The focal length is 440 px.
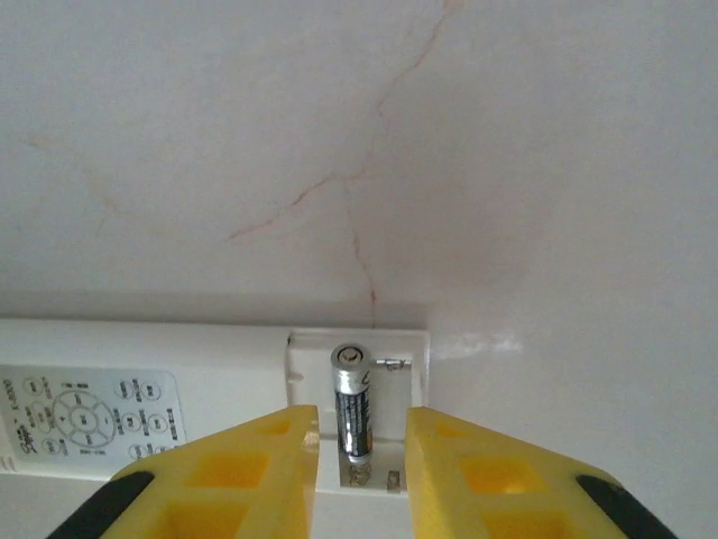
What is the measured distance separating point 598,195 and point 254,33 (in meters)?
0.10

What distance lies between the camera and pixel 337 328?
0.13 meters

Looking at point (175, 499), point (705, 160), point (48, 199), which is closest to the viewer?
point (175, 499)

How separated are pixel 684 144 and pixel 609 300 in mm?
42

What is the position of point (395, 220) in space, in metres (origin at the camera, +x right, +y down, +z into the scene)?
(0.010, -0.013, 0.118)

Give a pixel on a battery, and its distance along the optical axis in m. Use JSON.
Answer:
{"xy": [355, 408], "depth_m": 0.119}

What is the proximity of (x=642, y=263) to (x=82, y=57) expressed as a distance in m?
0.16

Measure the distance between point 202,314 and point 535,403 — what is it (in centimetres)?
10.3

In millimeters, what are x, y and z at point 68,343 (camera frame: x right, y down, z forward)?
(-84, 21, 128)

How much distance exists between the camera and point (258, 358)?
0.12 metres

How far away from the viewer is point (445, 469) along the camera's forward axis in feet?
0.21

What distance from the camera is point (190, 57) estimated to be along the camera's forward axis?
4.41 inches

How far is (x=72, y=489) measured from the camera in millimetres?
165

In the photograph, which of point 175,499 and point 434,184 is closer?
point 175,499

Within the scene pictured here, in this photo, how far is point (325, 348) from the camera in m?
0.12

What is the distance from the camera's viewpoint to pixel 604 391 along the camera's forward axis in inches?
4.94

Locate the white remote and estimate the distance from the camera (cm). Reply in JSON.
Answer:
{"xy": [201, 366], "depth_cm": 12.2}

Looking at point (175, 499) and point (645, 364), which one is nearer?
point (175, 499)

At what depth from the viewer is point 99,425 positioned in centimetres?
13.0
